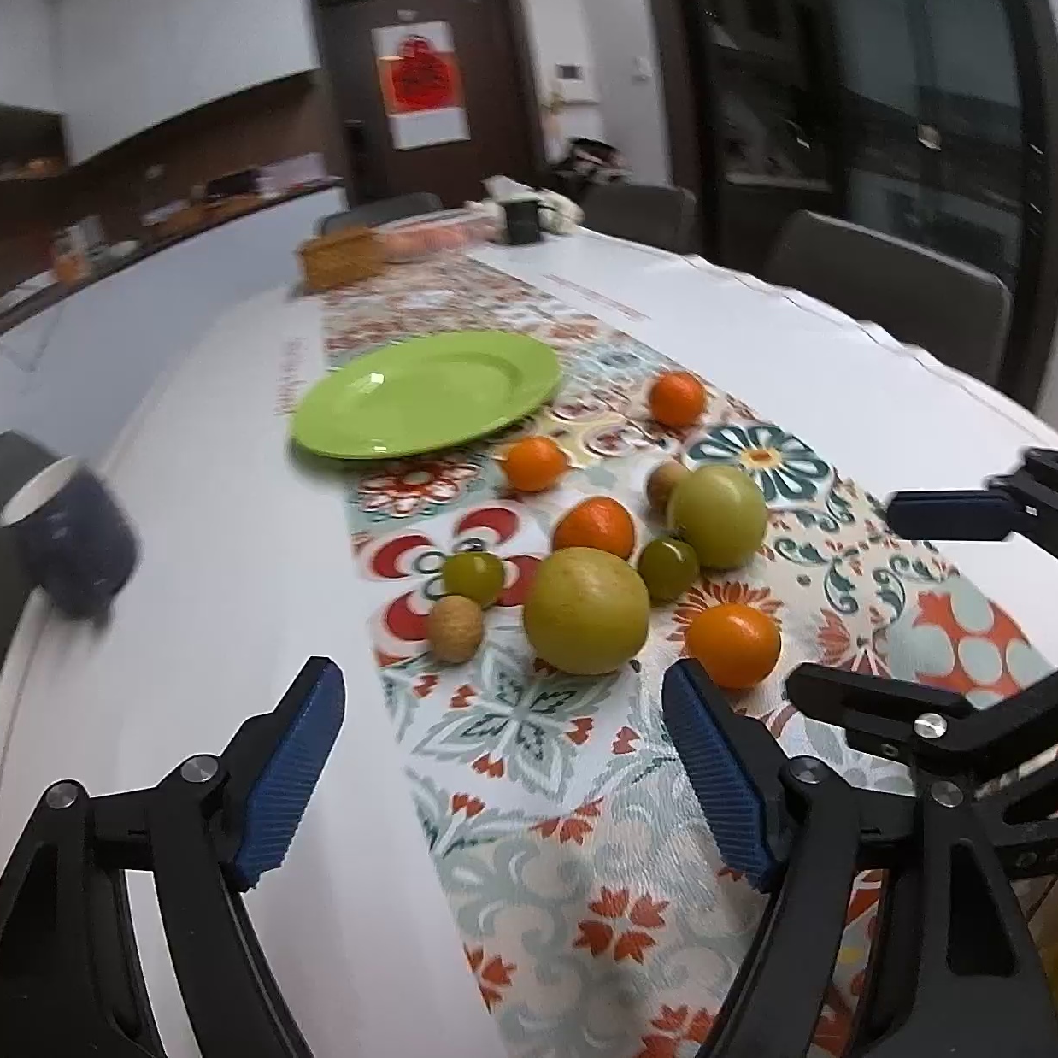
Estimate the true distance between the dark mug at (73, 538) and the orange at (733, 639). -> It's about 14.2 inches.
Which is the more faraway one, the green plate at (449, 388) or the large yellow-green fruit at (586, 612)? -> That would be the green plate.
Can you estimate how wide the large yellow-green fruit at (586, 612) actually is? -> I'd put it at 1.8 inches.
